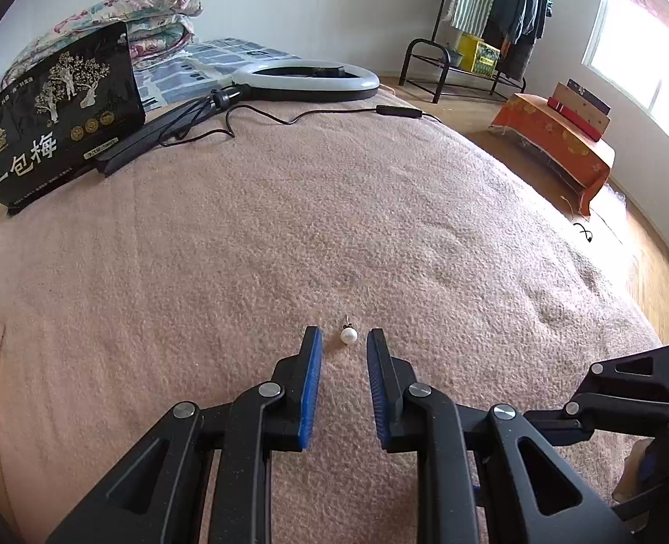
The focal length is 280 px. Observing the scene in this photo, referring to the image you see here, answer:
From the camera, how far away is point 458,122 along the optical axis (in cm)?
126.2

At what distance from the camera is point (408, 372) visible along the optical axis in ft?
0.30

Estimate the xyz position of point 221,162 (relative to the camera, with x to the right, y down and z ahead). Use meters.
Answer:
(-0.104, -0.100, 0.230)

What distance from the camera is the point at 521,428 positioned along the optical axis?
0.181 feet

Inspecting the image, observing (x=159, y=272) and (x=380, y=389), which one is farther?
(x=159, y=272)

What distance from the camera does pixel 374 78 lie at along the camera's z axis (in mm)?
389

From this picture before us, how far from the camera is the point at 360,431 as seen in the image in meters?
0.12

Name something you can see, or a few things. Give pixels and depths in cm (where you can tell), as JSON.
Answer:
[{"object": "clothes rack", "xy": [486, 27]}, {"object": "black snack bag", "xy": [63, 113]}, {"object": "pink blanket", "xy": [249, 250], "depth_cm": 17.2}, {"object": "ring light", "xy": [306, 80]}]

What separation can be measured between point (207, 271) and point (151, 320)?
4.6cm

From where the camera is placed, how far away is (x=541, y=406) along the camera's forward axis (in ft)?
0.41

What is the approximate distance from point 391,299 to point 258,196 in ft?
0.41

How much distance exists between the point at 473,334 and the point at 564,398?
9.0 centimetres

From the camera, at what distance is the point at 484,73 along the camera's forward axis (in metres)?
1.48

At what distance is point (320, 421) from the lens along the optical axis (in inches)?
4.61

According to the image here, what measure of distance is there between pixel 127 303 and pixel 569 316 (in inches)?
12.64

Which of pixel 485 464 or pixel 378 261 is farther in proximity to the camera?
pixel 378 261

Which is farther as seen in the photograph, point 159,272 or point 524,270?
point 524,270

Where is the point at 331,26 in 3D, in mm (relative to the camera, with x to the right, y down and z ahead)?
(-30, -1442, 1183)
